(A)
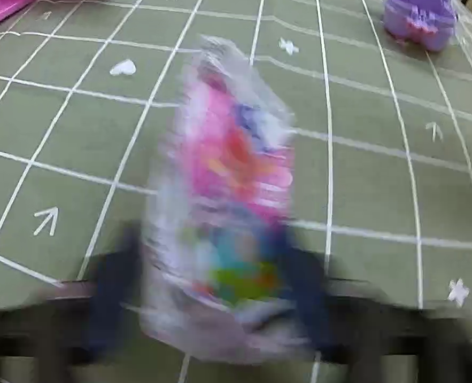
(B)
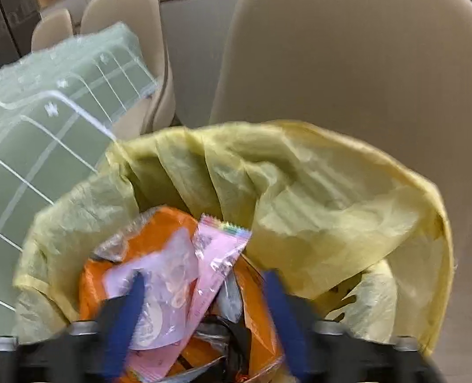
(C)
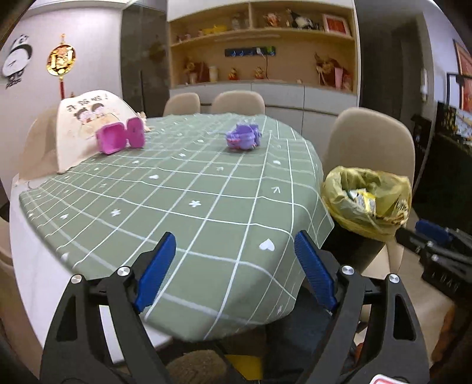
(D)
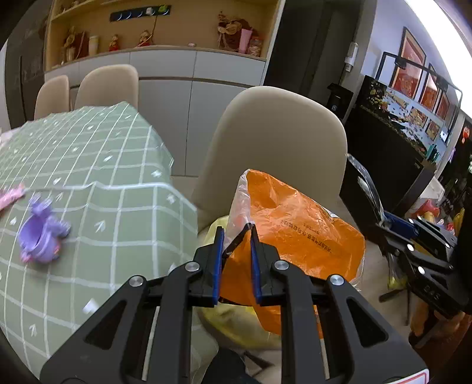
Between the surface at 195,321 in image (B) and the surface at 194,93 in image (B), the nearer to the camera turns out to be the surface at 195,321 in image (B).
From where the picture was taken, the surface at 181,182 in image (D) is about 53.7 inches away.
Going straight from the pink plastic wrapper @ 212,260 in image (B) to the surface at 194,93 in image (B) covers 47.5 inches.
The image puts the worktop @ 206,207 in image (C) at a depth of 8.5 inches.
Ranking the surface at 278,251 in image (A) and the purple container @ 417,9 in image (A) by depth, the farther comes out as the purple container @ 417,9 in image (A).
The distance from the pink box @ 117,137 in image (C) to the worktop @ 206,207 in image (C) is 15.8 inches.
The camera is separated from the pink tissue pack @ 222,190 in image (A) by 3.9 inches.
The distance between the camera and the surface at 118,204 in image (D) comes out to 7.8 inches.
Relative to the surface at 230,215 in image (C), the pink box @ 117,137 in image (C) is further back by 8.9 inches.
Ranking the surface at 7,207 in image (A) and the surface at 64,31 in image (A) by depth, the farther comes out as the surface at 64,31 in image (A).
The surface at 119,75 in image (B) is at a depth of 13.0 inches.
